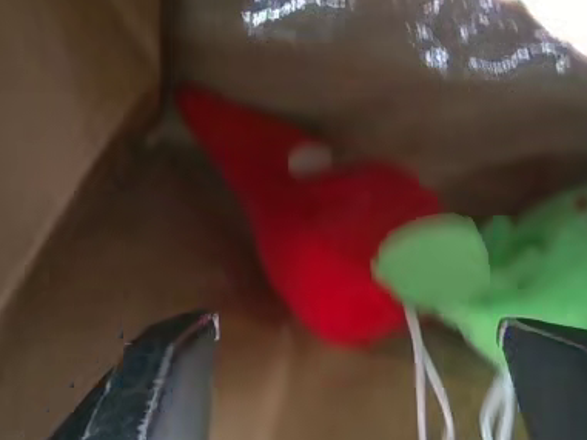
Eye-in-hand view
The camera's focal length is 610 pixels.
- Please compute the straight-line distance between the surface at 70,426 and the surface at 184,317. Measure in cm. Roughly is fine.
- Approximately 3 cm.
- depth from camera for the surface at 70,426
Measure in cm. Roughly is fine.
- I'd estimate 7 cm.
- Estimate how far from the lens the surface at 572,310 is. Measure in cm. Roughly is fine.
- The surface at 572,310 sits about 13 cm away.
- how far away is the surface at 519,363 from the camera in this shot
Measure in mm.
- Close to 98 mm.
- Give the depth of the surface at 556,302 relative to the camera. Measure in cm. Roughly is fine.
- The surface at 556,302 sits about 13 cm away.
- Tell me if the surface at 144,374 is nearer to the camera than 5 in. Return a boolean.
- true
